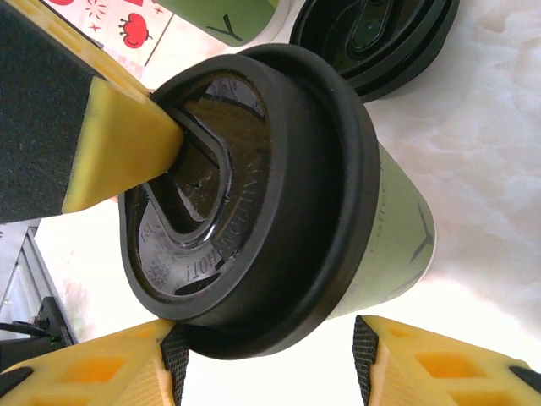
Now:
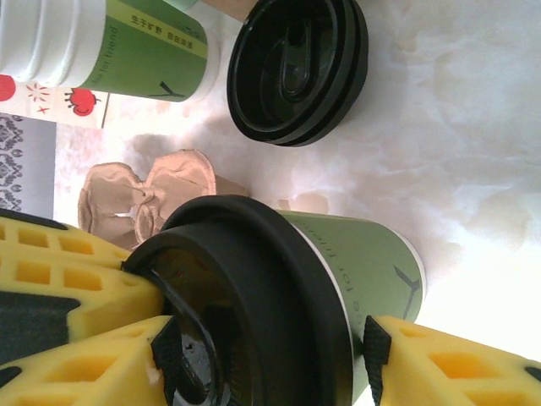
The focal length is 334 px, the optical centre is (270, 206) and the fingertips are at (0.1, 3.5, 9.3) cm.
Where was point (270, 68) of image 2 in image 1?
[341, 24]
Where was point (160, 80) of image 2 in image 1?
[224, 12]
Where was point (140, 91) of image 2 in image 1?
[202, 19]
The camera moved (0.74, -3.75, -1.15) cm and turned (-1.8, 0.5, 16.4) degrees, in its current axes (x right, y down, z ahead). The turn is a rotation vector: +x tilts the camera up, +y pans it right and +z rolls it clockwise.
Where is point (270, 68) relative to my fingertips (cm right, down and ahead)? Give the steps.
Match in image 1: (341, 24)
Lens distortion: small
Corrected for the turn = (341, 24) rotated by (1.8, -0.5, -16.4) degrees = (283, -2)
Disparity in y = -2 − 68 = -70 px
Pixels from centre = -2 − 206 = -208 px
Depth = (focal length × move down − pixels from centre × move ahead) / disparity = (334 × (-3.75) − (-208) × (-1.15)) / (-70) = (-1252.5 − 239.2) / (-70) = -1491.7 / (-70) = 21.3 cm
Right of the camera = (x − centre x) × depth / focal length = (270 − 270) × 21.3 / 334 = 0.0 cm
Down from the camera = (y − centre y) × depth / focal length = (68 − 206) × 21.3 / 334 = -8.8 cm
Offset = (right, down, depth) − fingertips = (0.0, -8.8, 21.3) − (0.1, 3.5, 9.3) = (-0.1, -12.3, 12.0) cm
Would closing now pinch that exact spot? no
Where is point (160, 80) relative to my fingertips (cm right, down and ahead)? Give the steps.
Match in image 1: (224, 12)
Lens distortion: small
Corrected for the turn = (224, 12) rotated by (1.8, -0.5, -16.4) degrees = (165, 19)
Disparity in y = 19 − 80 = -61 px
Pixels from centre = 19 − 206 = -187 px
Depth = (focal length × move down − pixels from centre × move ahead) / disparity = (334 × (-3.75) − (-187) × (-1.15)) / (-61) = (-1252.5 − 215.05) / (-61) = -1467.55 / (-61) = 24.1 cm
Right of the camera ≈ -8.1 cm
Down from the camera ≈ -9.2 cm
Offset = (right, down, depth) − fingertips = (-8.1, -9.2, 24.1) − (0.1, 3.5, 9.3) = (-8.2, -12.7, 14.8) cm
Would closing now pinch that exact spot? no
